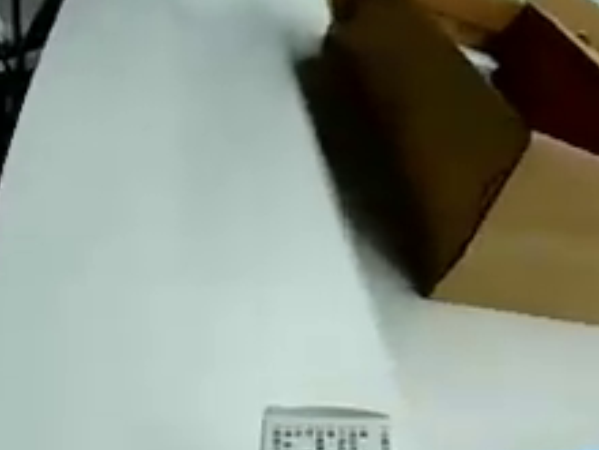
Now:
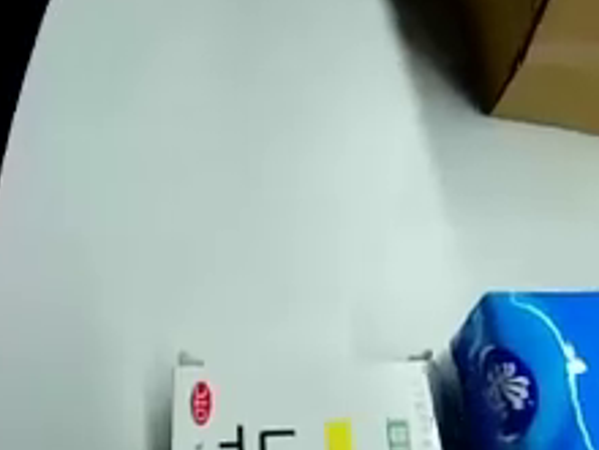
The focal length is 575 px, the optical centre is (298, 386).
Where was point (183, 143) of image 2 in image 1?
[156, 311]
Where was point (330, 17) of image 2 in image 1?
[283, 197]
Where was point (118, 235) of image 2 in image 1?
[98, 398]
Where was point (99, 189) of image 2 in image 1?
[76, 349]
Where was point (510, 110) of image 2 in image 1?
[448, 293]
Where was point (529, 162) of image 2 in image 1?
[462, 340]
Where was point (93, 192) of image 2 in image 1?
[71, 351]
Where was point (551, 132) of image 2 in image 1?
[478, 312]
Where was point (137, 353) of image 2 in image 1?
out of view
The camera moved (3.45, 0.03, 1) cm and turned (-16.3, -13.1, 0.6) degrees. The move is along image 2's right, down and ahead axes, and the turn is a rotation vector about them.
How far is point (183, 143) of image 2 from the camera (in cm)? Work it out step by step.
In image 1: (156, 311)
Lens distortion: too large to triangulate
Depth ≈ 18.8 cm
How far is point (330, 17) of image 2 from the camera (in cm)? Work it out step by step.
In image 1: (283, 197)
Lens distortion: too large to triangulate
Depth ≈ 21.7 cm
